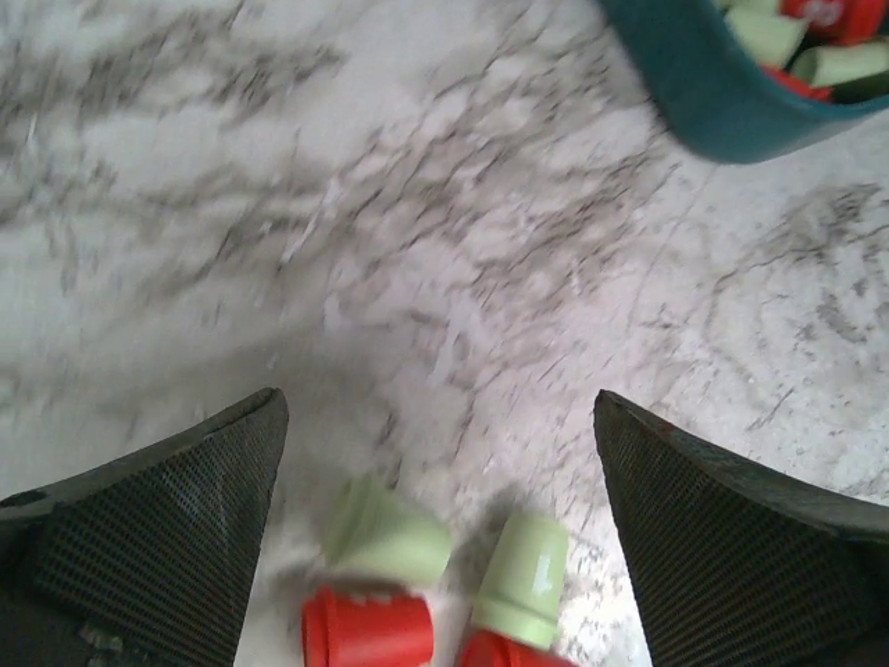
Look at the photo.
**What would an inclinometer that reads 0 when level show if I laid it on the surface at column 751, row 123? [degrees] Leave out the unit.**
80

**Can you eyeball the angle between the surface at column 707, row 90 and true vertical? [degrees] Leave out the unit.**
9

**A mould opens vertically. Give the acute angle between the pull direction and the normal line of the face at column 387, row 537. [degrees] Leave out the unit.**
21

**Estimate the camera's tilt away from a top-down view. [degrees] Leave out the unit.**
18

